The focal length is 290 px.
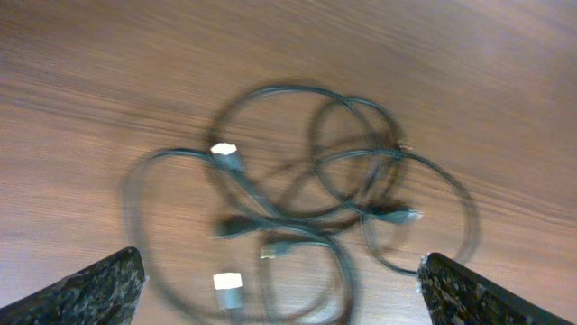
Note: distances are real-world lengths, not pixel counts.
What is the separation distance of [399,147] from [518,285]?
25.3 cm

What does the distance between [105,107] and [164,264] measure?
0.142 meters

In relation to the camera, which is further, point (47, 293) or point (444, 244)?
point (444, 244)

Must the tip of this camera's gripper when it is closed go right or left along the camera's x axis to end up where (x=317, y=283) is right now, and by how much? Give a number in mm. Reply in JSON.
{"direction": "right", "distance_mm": 30}

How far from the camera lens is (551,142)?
429 mm

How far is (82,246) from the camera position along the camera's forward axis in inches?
9.13

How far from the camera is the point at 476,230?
366 mm

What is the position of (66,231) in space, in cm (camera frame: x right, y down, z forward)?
(-17.6, 5.4, 22.9)

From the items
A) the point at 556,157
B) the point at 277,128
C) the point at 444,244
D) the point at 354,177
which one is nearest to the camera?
the point at 277,128

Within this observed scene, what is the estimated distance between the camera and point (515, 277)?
38.1cm

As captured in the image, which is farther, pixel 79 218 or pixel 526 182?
pixel 526 182

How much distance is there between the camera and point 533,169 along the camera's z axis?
0.411 m

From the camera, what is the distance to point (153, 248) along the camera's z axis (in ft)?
0.814

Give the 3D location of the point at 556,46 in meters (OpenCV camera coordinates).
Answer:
(0.421, -0.183, 0.456)

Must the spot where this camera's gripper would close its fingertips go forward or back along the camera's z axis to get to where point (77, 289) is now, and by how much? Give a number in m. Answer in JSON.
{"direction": "back", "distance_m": 0.030}

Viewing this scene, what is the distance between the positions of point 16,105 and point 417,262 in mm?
408

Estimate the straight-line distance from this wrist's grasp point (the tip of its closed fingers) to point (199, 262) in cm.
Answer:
18.9

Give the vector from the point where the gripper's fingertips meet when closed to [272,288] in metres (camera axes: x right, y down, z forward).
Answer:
(-0.015, 0.085, 0.182)

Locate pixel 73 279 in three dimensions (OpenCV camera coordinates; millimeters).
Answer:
(-52, 28, 69)

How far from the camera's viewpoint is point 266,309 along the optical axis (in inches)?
10.78

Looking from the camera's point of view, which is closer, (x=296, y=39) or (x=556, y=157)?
(x=296, y=39)

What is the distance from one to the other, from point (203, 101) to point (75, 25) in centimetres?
12.0

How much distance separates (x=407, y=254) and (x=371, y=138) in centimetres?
13.7

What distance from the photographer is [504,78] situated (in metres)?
0.410

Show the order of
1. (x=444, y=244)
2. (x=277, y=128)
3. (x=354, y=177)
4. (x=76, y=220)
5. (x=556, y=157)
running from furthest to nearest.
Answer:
1. (x=556, y=157)
2. (x=444, y=244)
3. (x=354, y=177)
4. (x=277, y=128)
5. (x=76, y=220)

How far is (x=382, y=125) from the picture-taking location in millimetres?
335

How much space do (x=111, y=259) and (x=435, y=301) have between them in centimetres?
9.6
